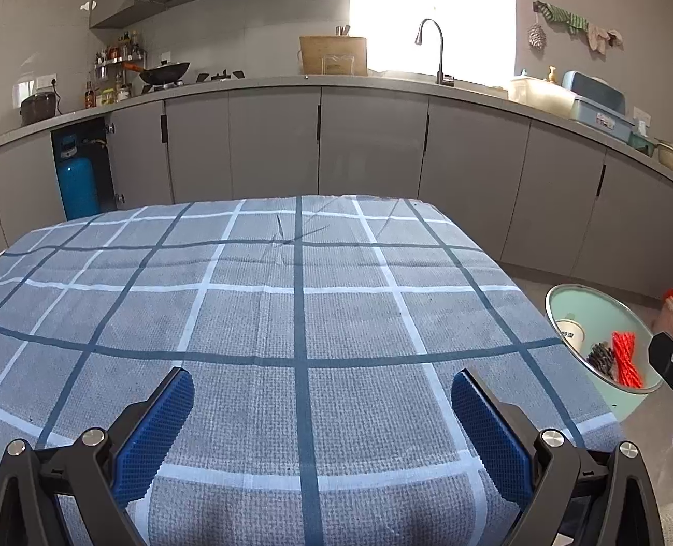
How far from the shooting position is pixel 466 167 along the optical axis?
1159 mm

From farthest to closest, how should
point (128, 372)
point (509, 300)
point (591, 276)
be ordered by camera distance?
point (591, 276), point (509, 300), point (128, 372)

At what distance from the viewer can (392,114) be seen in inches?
44.25

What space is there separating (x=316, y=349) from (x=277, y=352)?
3.3 cm

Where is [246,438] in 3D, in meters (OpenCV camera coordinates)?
(-0.058, 0.109, 0.185)

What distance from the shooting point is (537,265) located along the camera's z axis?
127.5 centimetres

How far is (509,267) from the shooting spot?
4.322 ft

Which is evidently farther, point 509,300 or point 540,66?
point 540,66

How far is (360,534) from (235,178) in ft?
4.858

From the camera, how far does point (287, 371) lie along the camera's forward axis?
241mm

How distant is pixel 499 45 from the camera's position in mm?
1253

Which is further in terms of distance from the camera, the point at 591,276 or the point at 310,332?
the point at 591,276

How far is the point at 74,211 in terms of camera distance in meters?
1.334

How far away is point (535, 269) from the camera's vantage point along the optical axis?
1.288 meters

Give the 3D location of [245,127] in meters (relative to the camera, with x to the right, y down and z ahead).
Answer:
(-0.395, -0.646, 1.269)

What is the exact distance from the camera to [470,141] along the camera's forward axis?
1.102 meters

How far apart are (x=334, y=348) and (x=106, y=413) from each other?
20.0 centimetres

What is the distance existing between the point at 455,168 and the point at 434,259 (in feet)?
3.031

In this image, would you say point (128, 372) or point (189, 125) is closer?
point (128, 372)

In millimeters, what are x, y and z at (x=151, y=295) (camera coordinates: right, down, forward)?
(-206, 24, 313)

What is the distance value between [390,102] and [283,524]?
127.5 cm

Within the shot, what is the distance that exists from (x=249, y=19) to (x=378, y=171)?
52.18 inches

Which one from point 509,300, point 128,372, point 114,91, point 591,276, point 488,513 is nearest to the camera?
point 488,513
